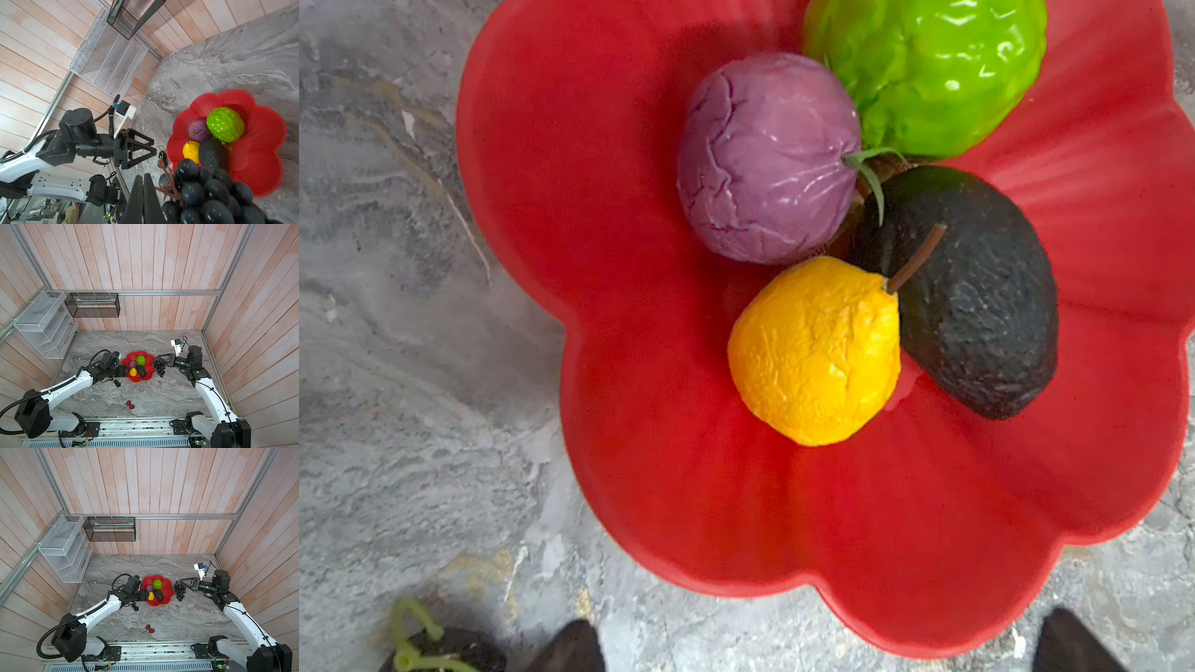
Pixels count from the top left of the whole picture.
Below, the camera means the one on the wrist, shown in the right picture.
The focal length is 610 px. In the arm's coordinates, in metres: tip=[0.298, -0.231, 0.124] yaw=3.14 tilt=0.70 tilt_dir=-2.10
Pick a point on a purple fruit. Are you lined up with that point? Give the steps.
Purple fruit: at (765, 157)
Where the gripper would land if lowered straight down: (710, 550)
Gap right in the image ≈ 0.011 m
Gap up in the image ≈ 0.094 m
Image right, in the arm's axes = (cos(yaw), sin(yaw)) = (cos(3.14), sin(3.14)) = (-1.000, 0.002)
Image up, in the arm's axes = (-sin(yaw), cos(yaw)) = (-0.002, -1.000)
Move = gap right · image right + gap up · image up = 0.011 · (-1.000, 0.002) + 0.094 · (-0.002, -1.000) = (-0.011, -0.094) m
Target = tip + move = (0.298, -0.231) + (-0.011, -0.094) = (0.287, -0.325) m
Length of the move = √((-0.011)² + (-0.094)²) = 0.095 m
Lined up (within 0.02 m)? 0.095 ≥ 0.02, so no
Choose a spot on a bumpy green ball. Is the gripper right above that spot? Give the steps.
Bumpy green ball: at (931, 24)
Where the gripper would land if lowered straight down: (710, 550)
Gap right in the image ≈ 0.055 m
Gap up in the image ≈ 0.132 m
Image right, in the arm's axes = (cos(yaw), sin(yaw)) = (cos(3.14), sin(3.14)) = (-1.000, 0.002)
Image up, in the arm's axes = (-sin(yaw), cos(yaw)) = (-0.002, -1.000)
Move = gap right · image right + gap up · image up = 0.055 · (-1.000, 0.002) + 0.132 · (-0.002, -1.000) = (-0.055, -0.132) m
Target = tip + move = (0.298, -0.231) + (-0.055, -0.132) = (0.243, -0.363) m
Length of the move = √((-0.055)² + (-0.132)²) = 0.143 m
Lined up (within 0.02 m)? 0.143 ≥ 0.02, so no
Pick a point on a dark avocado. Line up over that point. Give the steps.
Dark avocado: at (982, 297)
Where the gripper would land if lowered straight down: (710, 550)
Gap right in the image ≈ 0.080 m
Gap up in the image ≈ 0.063 m
Image right, in the arm's axes = (cos(yaw), sin(yaw)) = (cos(3.14), sin(3.14)) = (-1.000, 0.002)
Image up, in the arm's axes = (-sin(yaw), cos(yaw)) = (-0.002, -1.000)
Move = gap right · image right + gap up · image up = 0.080 · (-1.000, 0.002) + 0.063 · (-0.002, -1.000) = (-0.080, -0.063) m
Target = tip + move = (0.298, -0.231) + (-0.080, -0.063) = (0.218, -0.294) m
Length of the move = √((-0.080)² + (-0.063)²) = 0.102 m
Lined up already (within 0.02 m)? 0.102 ≥ 0.02, so no
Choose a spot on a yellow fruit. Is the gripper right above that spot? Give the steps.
Yellow fruit: at (814, 354)
Where the gripper would land if lowered straight down: (710, 550)
Gap right in the image ≈ 0.027 m
Gap up in the image ≈ 0.046 m
Image right, in the arm's axes = (cos(yaw), sin(yaw)) = (cos(3.14), sin(3.14)) = (-1.000, 0.002)
Image up, in the arm's axes = (-sin(yaw), cos(yaw)) = (-0.002, -1.000)
Move = gap right · image right + gap up · image up = 0.027 · (-1.000, 0.002) + 0.046 · (-0.002, -1.000) = (-0.027, -0.046) m
Target = tip + move = (0.298, -0.231) + (-0.027, -0.046) = (0.271, -0.277) m
Length of the move = √((-0.027)² + (-0.046)²) = 0.053 m
Lined up (within 0.02 m)? 0.053 ≥ 0.02, so no
